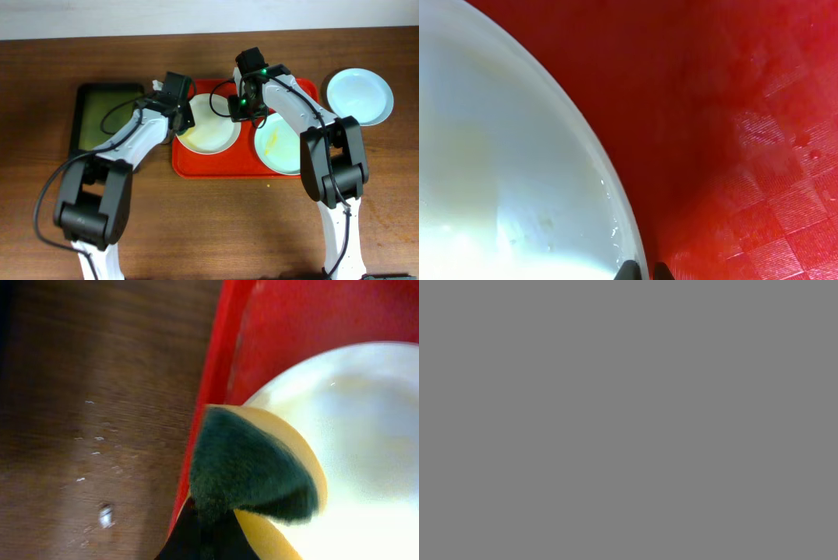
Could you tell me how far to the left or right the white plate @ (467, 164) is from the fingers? Left: 2.4 in
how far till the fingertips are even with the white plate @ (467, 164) 0.9 in
